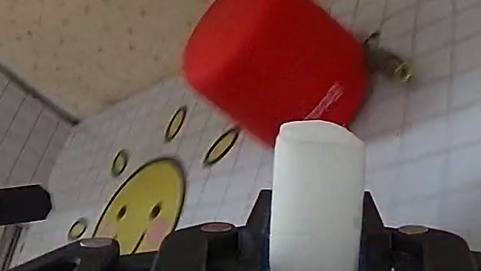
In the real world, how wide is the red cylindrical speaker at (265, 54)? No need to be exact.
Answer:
around 10 centimeters
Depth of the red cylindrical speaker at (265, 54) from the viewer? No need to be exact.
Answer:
around 26 centimeters
